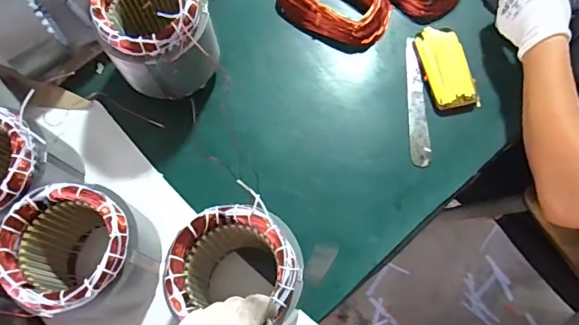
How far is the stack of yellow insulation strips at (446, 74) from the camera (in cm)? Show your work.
Opposite edges: (429, 26), (458, 109)
Physical span ≈ 14.4 cm
Span in the image = √((458 - 429)² + (109 - 26)²) = 88 px
Focal length ≈ 450 px
Depth = focal length × physical span / span in the image = 450 × 14.4 / 88 = 73.6 cm
